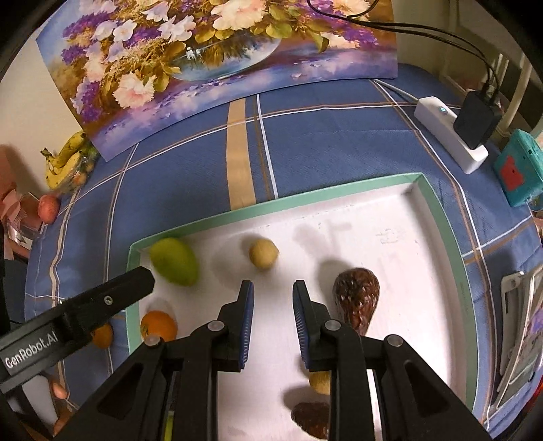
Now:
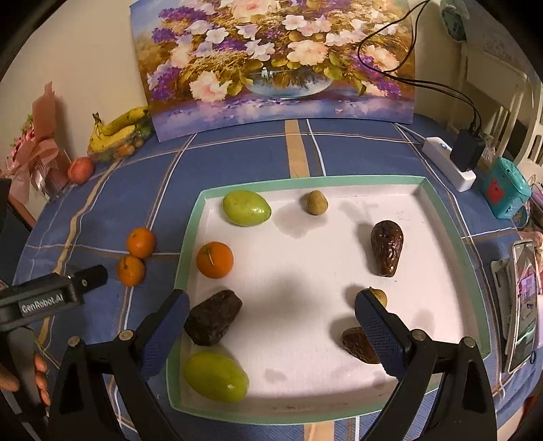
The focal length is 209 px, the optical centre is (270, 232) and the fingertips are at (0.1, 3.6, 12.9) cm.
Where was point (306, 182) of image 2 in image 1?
[249, 212]
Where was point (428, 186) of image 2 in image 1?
[424, 185]
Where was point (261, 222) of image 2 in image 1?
[194, 283]
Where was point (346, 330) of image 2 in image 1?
[298, 405]
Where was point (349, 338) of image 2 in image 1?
[300, 415]
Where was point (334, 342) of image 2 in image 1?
[288, 409]
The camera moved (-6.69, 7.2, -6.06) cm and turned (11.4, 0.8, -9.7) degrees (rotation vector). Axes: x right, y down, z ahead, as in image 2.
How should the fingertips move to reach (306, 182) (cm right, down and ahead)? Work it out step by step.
Same point in image 1: (249, 212)
Lens distortion: small
Corrected for the turn = (249, 212) rotated by (-11.4, -0.8, 9.7) degrees = (246, 250)
Disparity in y = 250 − 182 = 68 px
Pixels from centre = 250 − 232 = 18 px
Depth = (focal length × move down − pixels from centre × move ahead) / disparity = (209 × 7.2 − 18 × (-6.06)) / 68 = (1504.8 − (-109.08)) / 68 = 1613.88 / 68 = 23.7 cm
Right of the camera ≈ 4.2 cm
Down from the camera ≈ -5.9 cm
From the fingertips = (right, down, depth) − fingertips = (4.2, -5.9, 23.7) − (0.1, 3.6, 12.9) = (4.1, -9.5, 10.8) cm
Between the fingers? no
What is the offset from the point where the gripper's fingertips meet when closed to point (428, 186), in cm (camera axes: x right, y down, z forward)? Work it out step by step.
Same point in image 1: (424, 185)
Lens distortion: too large to triangulate
Depth by eye ≈ 20.6 cm
Right of the camera ≈ 20.2 cm
Down from the camera ≈ -5.9 cm
From the fingertips = (right, down, depth) − fingertips = (20.2, -5.9, 20.6) − (0.1, 3.6, 12.9) = (20.1, -9.5, 7.7) cm
Between the fingers? no
